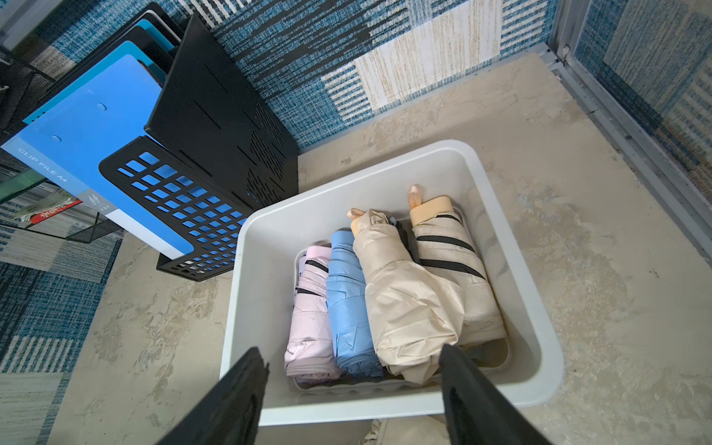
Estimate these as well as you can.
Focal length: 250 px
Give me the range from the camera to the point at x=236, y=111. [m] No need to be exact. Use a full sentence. The point at x=236, y=111 sits 0.40m from the camera.
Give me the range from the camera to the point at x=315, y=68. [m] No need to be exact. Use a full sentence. The point at x=315, y=68 sits 0.47m from the camera.
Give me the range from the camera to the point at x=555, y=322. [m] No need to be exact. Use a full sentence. The point at x=555, y=322 sits 0.28m from the camera.
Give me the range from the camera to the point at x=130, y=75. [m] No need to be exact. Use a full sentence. The point at x=130, y=75 sits 0.28m from the camera.
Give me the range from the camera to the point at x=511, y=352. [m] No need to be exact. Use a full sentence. The point at x=511, y=352 sits 0.25m from the camera.
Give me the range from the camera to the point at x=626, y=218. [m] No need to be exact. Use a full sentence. The point at x=626, y=218 sits 0.29m from the camera.
